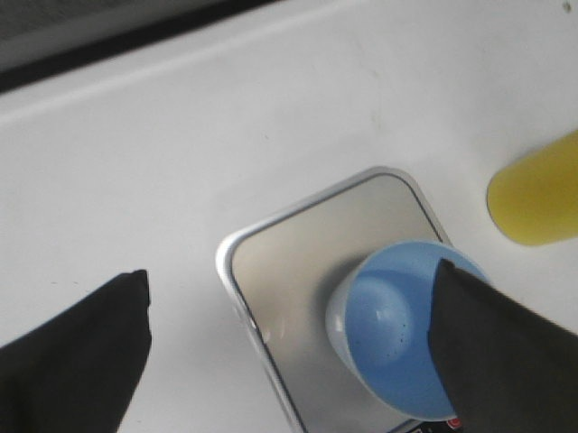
distance camera the point at 123,400
roughly 0.091 m
What's the camera's distance to the point at 258,338?
roughly 0.258 m
Which is the closer of the two, the point at 168,78 or the point at 423,324?
the point at 423,324
Compute the depth of the point at 494,262 in camera coordinates.
roughly 0.325 m
Please report the distance between the lens and the point at 1,164.
roughly 0.294 m
How far from the camera would you say the point at 172,346 is?
roughly 0.283 m
